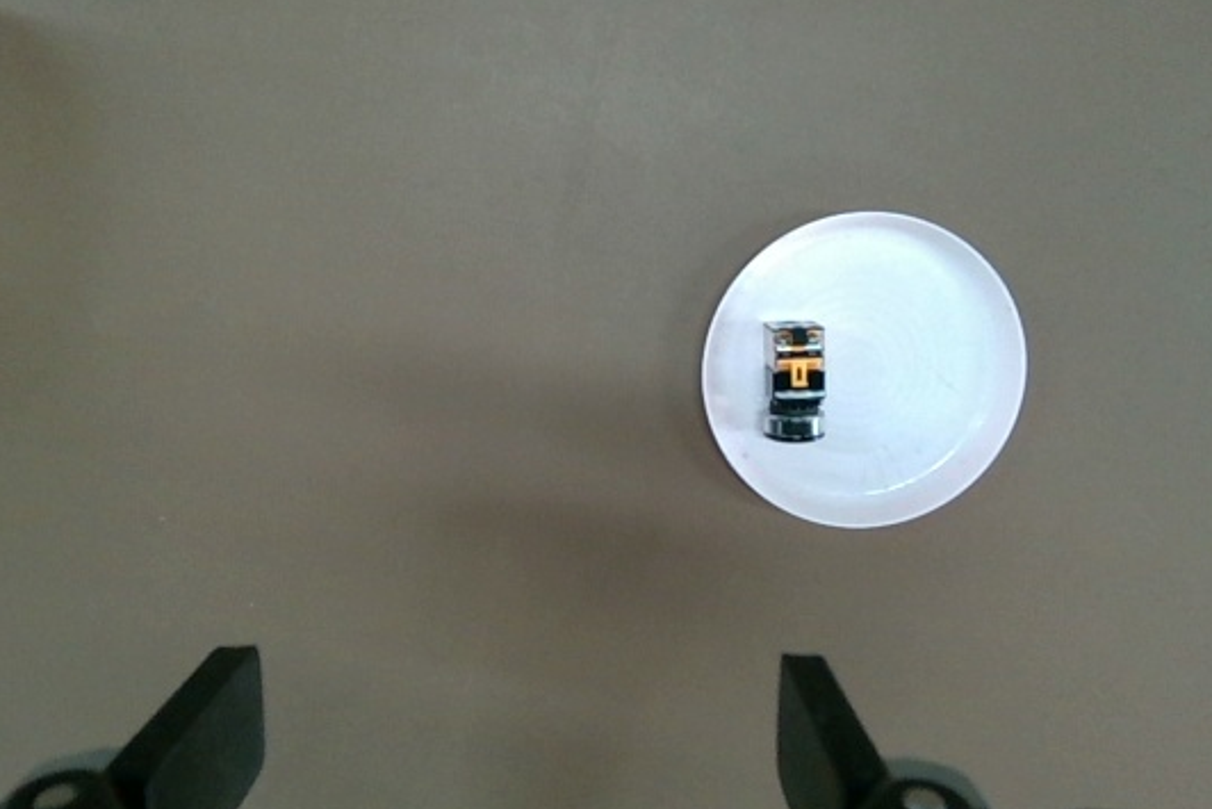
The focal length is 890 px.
- How wide should I open the fingers to get around the white plate seen at (912, 306)?
- 18.8 cm
- Please tell me the depth of the white plate seen at (912, 306) as seen from the camera.
- 51.5 cm
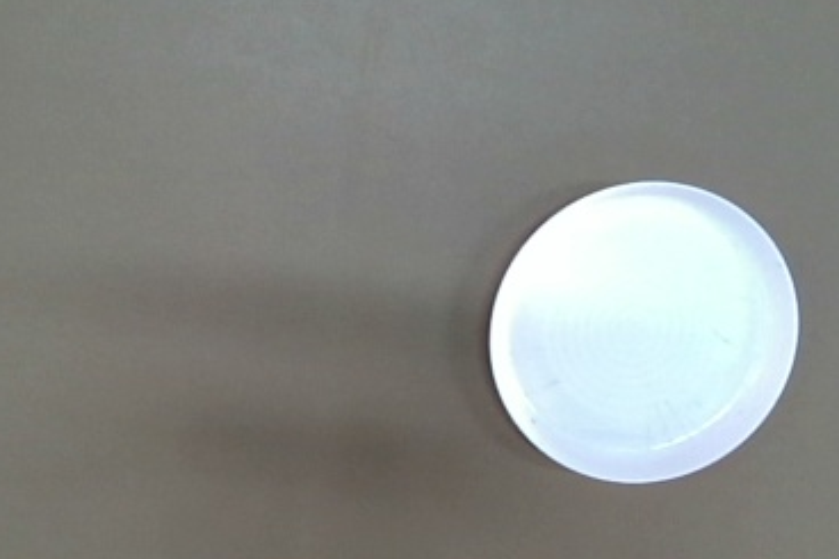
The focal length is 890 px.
- Please tell me the depth of the white plate seen at (644, 327) as seen from the camera.
- 54.3 cm
